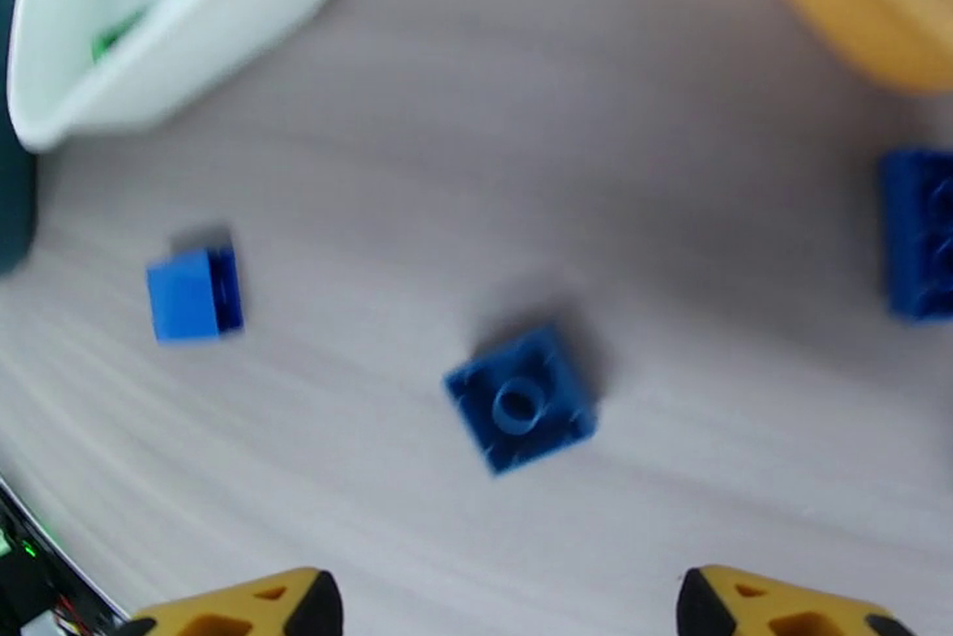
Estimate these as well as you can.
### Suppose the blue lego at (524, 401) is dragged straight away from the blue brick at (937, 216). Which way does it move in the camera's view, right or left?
Left.

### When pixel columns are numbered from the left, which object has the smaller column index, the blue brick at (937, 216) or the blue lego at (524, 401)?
The blue lego.

